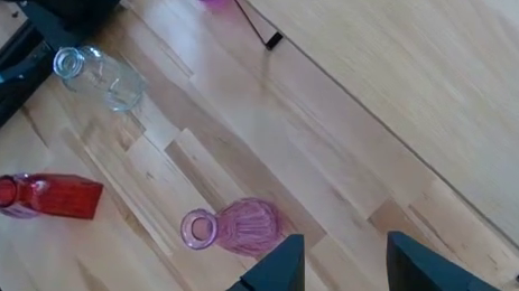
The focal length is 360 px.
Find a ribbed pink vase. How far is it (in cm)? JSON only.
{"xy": [243, 228], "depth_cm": 36.2}
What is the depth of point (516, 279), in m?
0.386
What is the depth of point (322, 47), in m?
0.299
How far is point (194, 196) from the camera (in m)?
0.470
